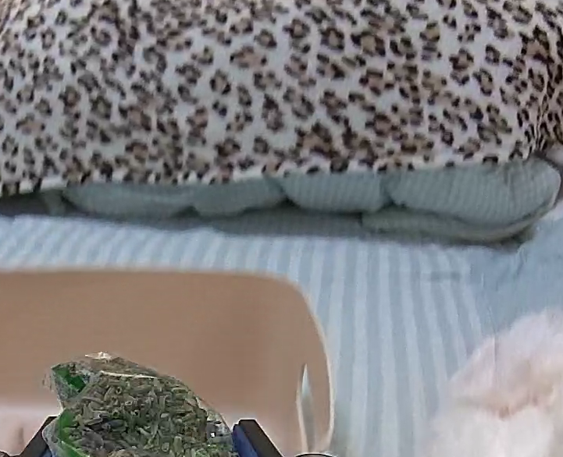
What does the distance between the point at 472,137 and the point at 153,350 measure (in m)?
0.47

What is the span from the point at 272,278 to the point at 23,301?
176 millimetres

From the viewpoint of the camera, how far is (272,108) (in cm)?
69.9

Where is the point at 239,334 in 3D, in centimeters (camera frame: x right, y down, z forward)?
(-2.8, 7.2, 39.2)

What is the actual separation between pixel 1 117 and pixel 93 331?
46.8 cm

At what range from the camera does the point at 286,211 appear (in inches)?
32.36

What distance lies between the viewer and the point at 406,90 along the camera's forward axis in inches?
26.88

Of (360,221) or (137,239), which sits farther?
(360,221)

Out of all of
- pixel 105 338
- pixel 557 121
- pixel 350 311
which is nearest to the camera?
pixel 105 338

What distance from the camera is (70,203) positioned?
31.55 inches

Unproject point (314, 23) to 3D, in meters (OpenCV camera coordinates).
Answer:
(0.048, -0.249, 0.684)

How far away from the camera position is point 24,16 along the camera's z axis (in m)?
0.73

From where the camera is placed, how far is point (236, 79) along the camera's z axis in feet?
2.27

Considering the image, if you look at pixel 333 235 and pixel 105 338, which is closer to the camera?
pixel 105 338

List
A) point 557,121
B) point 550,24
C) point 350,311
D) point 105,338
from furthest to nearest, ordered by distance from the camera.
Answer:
point 557,121 > point 550,24 > point 350,311 > point 105,338

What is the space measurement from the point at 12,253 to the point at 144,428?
61.0 cm

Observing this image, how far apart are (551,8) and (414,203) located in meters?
0.33

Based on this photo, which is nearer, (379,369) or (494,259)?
(379,369)

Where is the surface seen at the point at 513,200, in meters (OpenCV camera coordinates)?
(0.312, -0.043, 0.739)

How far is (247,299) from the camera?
386mm

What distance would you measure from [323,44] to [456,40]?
0.16 m

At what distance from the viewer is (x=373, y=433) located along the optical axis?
0.40 meters

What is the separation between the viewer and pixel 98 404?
0.377 ft
